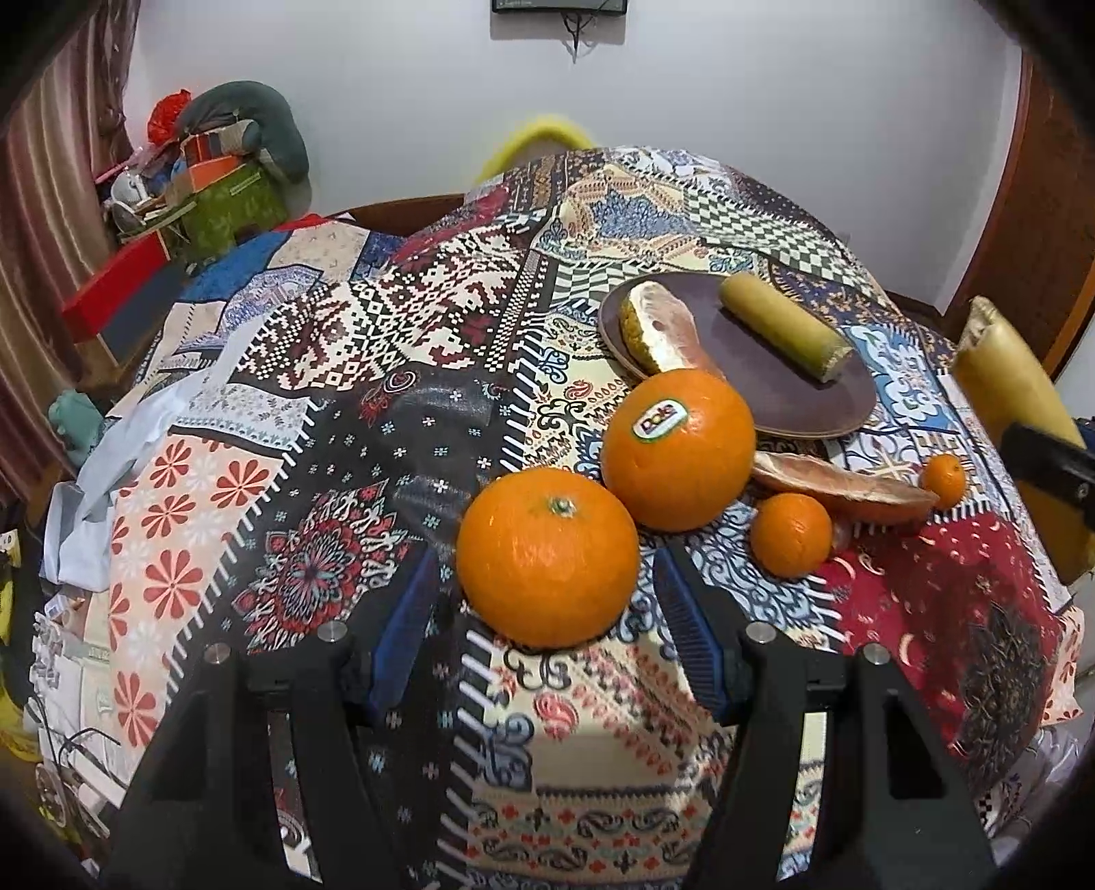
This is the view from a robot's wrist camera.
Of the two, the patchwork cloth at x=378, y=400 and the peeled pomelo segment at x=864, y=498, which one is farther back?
The patchwork cloth sits farther back.

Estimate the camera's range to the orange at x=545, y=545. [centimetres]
12.2 centimetres or so.

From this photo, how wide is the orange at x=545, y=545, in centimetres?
Roughly 6.0 centimetres.

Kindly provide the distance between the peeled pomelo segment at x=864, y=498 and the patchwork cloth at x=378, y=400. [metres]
About 0.242 metres, straight-line.

